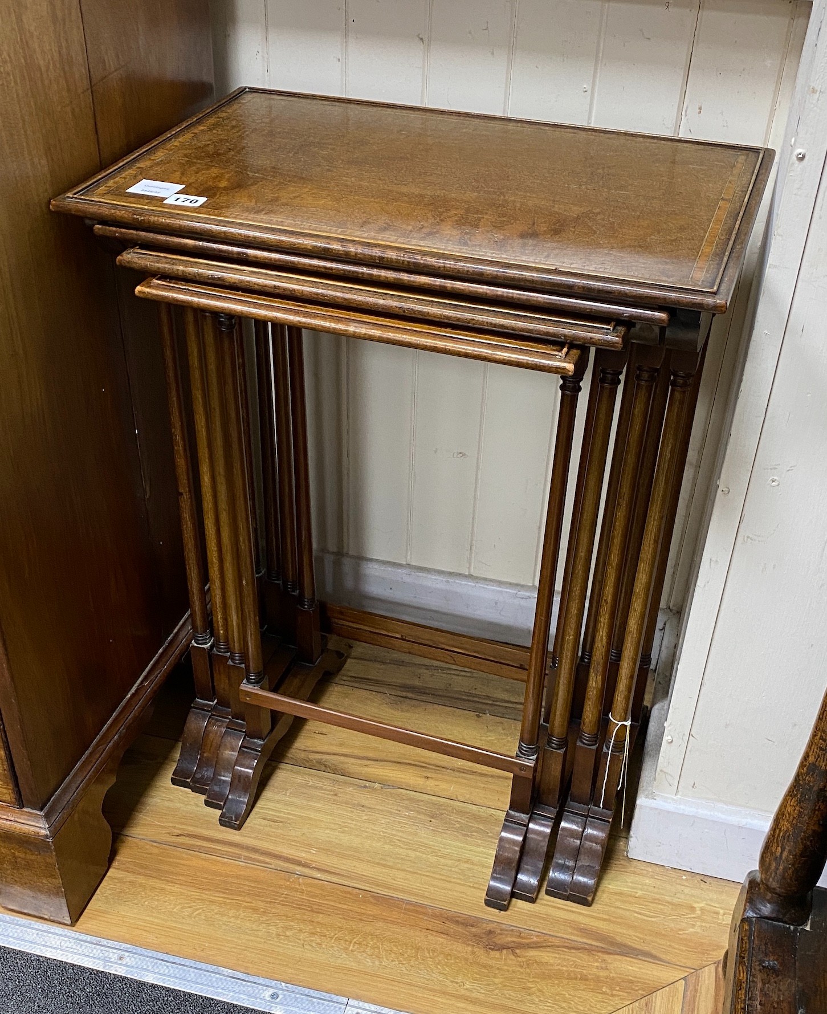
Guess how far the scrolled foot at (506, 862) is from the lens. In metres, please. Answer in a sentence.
From the viewpoint of this photo, the scrolled foot at (506, 862) is 1.50 metres away.
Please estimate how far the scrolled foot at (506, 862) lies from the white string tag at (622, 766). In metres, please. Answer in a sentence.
The scrolled foot at (506, 862) and the white string tag at (622, 766) sit about 0.14 metres from each other.
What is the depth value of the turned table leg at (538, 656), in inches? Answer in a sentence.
The turned table leg at (538, 656) lies at roughly 56 inches from the camera.
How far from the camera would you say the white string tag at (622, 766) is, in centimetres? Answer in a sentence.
Looking through the camera, the white string tag at (622, 766) is about 148 centimetres away.
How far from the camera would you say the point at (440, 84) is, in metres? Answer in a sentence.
The distance from the camera to the point at (440, 84) is 1.48 metres.
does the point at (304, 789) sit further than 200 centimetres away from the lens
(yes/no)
No.
